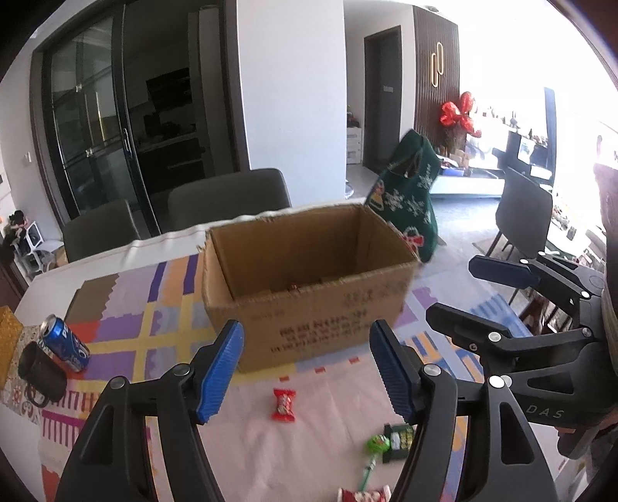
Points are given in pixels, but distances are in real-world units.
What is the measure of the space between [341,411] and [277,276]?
0.766ft

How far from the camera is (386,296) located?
264mm

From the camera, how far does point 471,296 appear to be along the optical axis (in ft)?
1.268

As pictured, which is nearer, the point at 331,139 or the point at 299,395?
the point at 299,395

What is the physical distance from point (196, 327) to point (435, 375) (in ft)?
1.263

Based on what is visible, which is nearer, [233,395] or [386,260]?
[233,395]

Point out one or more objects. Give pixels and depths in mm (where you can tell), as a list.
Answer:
- blue can (66,343)
- green lollipop (377,444): 200 mm
- patterned cloth (162,309): 396 mm
- table (97,262)
- red-and-white wrapper (361,496)
- red candy (284,404): 253 mm

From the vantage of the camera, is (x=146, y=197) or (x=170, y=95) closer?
(x=146, y=197)

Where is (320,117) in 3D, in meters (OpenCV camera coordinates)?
(0.082, -0.852, 1.202)

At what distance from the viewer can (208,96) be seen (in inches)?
44.28

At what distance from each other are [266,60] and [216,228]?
3.941 ft

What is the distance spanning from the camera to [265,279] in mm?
391

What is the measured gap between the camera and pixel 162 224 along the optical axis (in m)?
2.229

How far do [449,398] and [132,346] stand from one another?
461mm

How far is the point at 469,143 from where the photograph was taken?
222.1 cm

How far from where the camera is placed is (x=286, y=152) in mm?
1292

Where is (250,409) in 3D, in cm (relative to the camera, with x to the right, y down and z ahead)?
(-7.3, 19.1, 26.0)

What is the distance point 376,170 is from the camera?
128.02 inches
